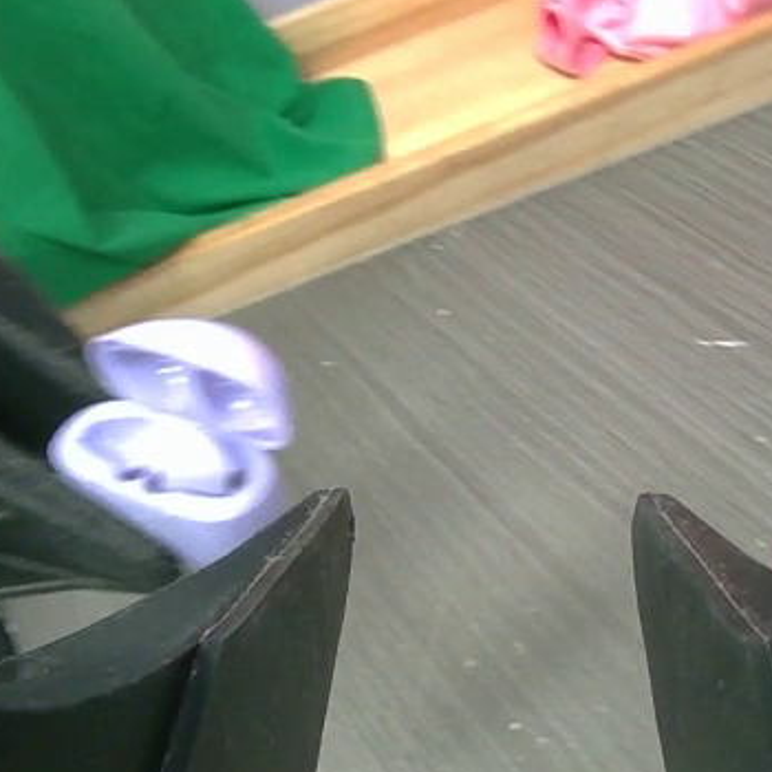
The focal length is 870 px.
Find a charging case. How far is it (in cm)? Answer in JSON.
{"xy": [201, 373], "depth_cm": 17.4}
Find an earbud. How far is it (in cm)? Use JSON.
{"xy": [168, 453], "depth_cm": 17.7}
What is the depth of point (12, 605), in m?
0.457
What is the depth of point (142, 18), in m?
0.539
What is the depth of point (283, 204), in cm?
51.4
